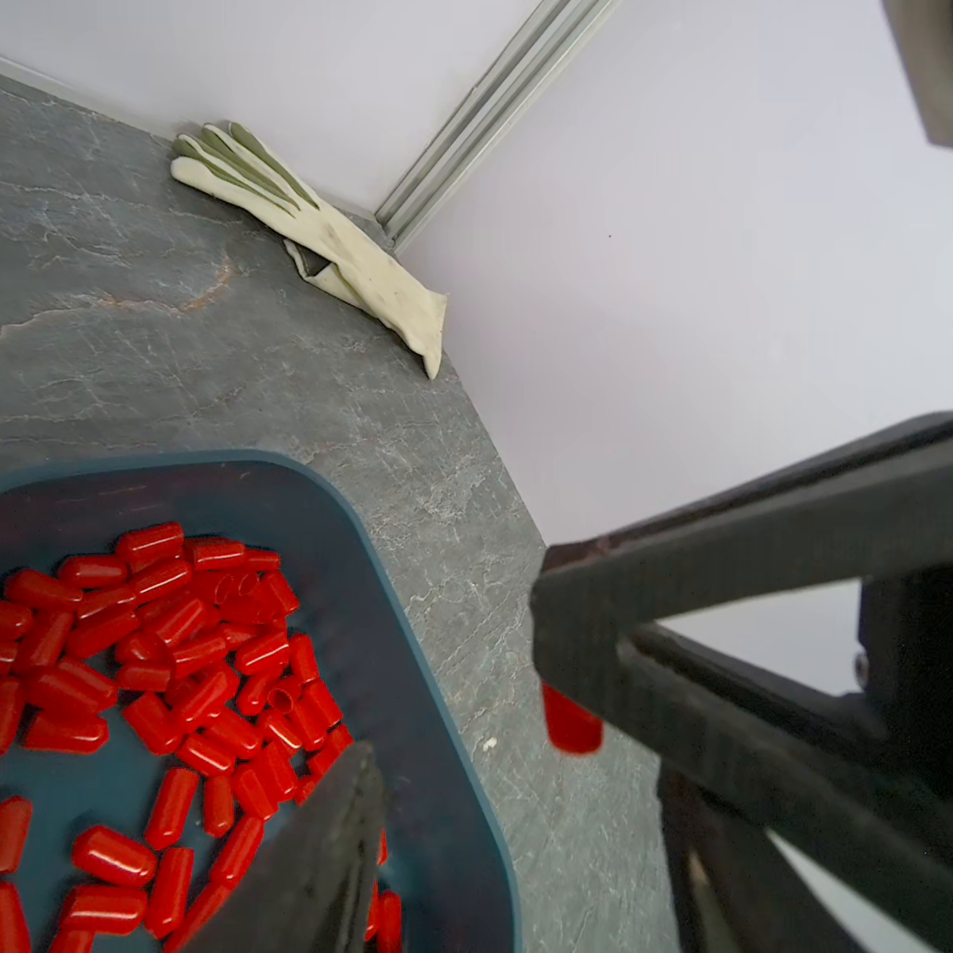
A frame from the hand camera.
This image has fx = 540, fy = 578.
Q: Give the lateral move that would center the gripper on the dark blue tray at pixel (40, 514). Answer in inches. Just the number. Count right as positive.
A: -6.5
Q: Along the approach direction, how far is the dark blue tray past the fingertips, in inches? Just the number.
A: 3.9
